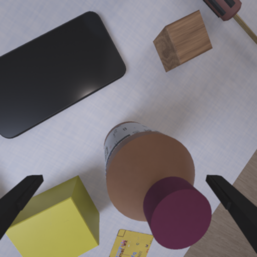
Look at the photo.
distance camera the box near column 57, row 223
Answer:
around 0.147m
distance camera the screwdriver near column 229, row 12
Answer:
around 0.180m
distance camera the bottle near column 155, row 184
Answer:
around 0.079m
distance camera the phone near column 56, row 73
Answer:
around 0.167m
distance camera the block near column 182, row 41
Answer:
around 0.154m
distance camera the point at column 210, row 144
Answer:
around 0.221m
